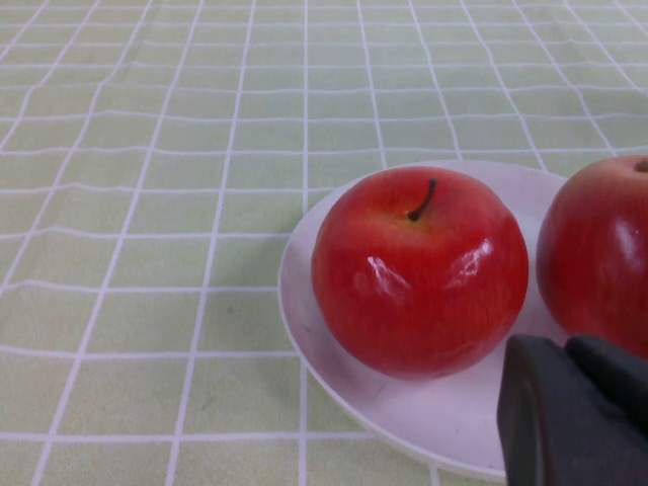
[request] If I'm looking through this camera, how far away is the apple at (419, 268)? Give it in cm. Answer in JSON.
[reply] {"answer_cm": 20.6}
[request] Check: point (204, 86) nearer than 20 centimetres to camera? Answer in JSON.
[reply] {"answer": false}
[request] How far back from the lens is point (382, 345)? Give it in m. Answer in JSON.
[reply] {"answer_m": 0.216}
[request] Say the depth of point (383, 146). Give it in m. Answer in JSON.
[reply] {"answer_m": 0.390}
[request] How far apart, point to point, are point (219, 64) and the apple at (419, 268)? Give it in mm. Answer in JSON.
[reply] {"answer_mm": 329}
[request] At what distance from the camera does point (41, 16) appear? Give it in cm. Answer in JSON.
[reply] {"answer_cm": 54.9}
